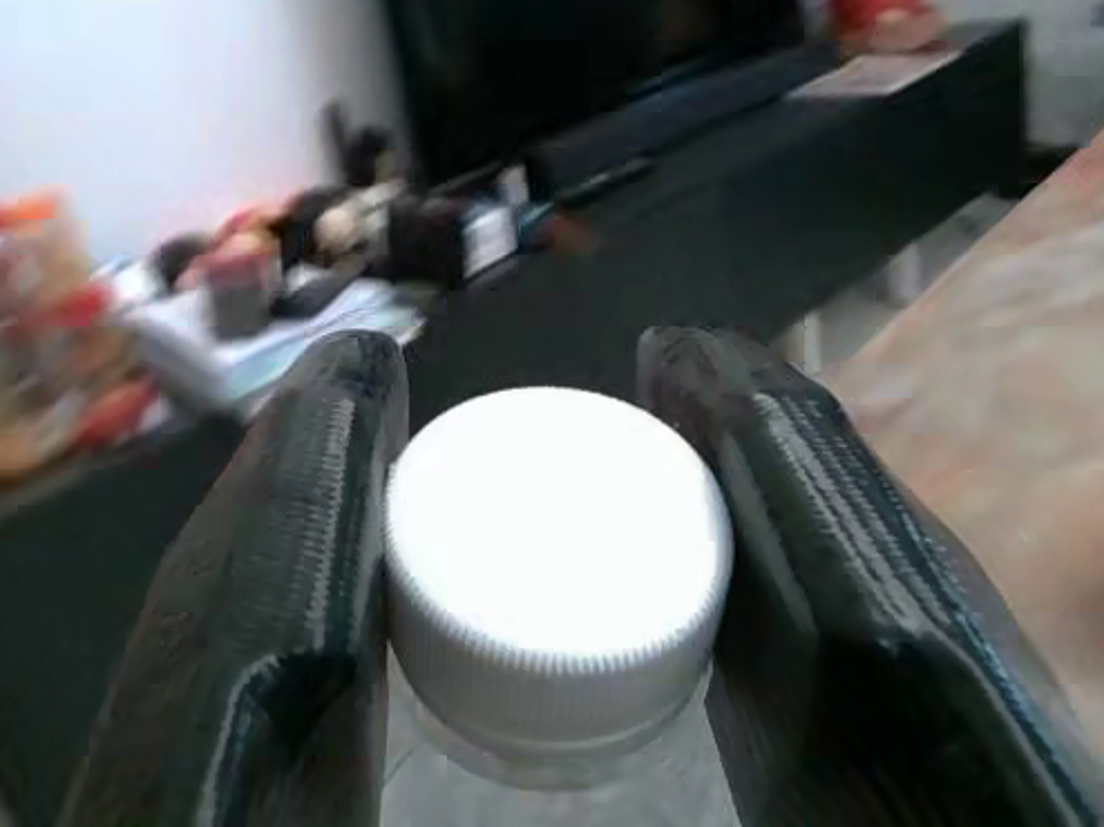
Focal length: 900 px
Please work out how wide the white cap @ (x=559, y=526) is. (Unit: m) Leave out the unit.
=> 0.026
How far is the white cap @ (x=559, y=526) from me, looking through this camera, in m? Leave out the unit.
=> 0.071
